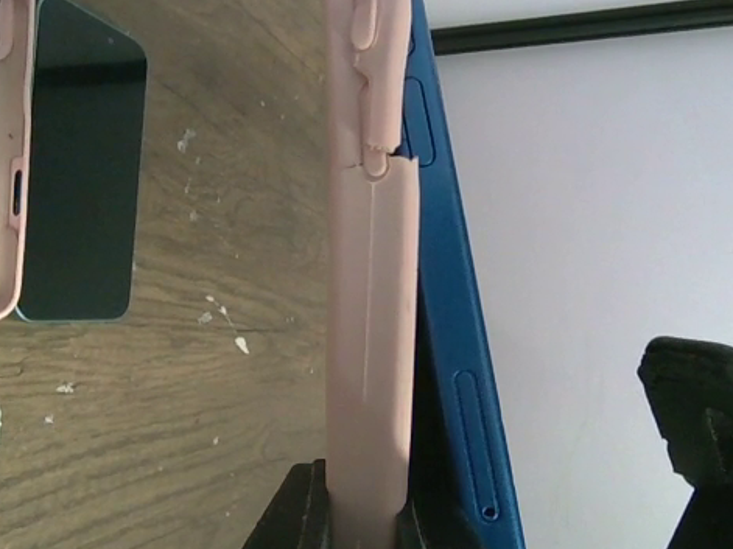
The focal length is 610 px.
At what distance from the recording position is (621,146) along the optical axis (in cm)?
81.8

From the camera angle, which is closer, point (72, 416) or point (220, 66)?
point (72, 416)

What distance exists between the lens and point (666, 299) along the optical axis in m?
0.78

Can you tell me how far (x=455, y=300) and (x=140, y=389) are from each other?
0.973 ft

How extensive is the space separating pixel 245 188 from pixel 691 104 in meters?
0.64

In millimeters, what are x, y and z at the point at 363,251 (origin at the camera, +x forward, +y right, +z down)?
(76, 0, -3)

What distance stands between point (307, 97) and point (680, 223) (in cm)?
52.7

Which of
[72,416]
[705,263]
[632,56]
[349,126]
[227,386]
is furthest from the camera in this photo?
[632,56]

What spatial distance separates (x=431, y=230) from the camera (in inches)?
3.37

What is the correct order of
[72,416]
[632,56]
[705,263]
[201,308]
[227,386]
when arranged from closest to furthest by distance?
[72,416], [201,308], [227,386], [705,263], [632,56]

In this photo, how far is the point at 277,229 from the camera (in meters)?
0.49

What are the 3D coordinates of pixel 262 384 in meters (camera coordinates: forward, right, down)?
(0.470, -0.081, 0.085)

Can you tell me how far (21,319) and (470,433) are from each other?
0.24 metres

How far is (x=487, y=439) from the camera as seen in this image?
8.5 cm

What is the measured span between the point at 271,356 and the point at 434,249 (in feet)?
1.35

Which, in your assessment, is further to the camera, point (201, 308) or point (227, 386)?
point (227, 386)

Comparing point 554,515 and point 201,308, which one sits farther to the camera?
point 554,515

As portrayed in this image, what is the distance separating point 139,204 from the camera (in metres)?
0.34

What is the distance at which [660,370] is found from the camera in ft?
0.34

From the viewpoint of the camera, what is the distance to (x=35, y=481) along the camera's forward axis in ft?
0.90

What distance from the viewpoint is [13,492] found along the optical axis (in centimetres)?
26.2

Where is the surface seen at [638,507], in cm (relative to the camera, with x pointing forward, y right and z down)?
(76.9, 34.3, 29.4)

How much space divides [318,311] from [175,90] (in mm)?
260
